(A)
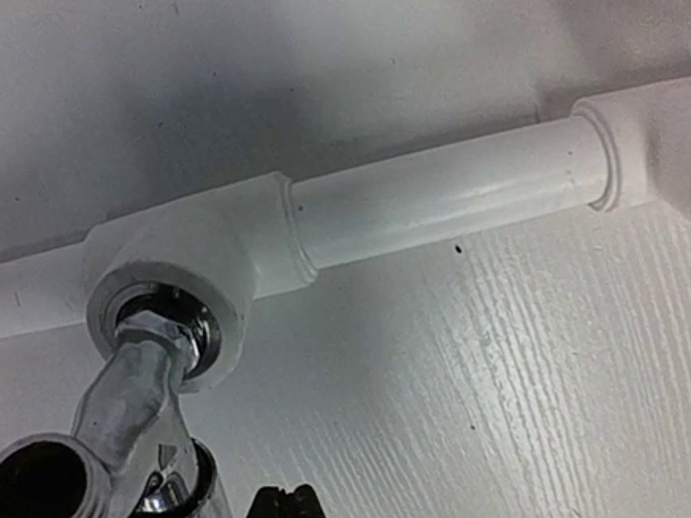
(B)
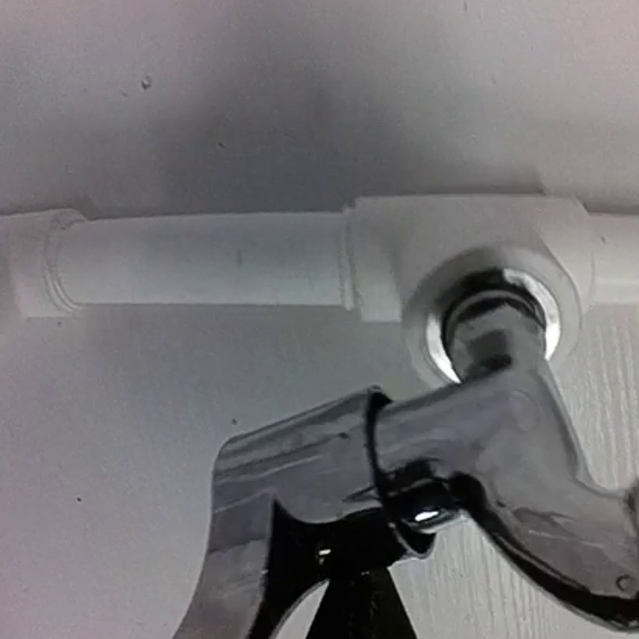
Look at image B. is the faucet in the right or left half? right
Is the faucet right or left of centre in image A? left
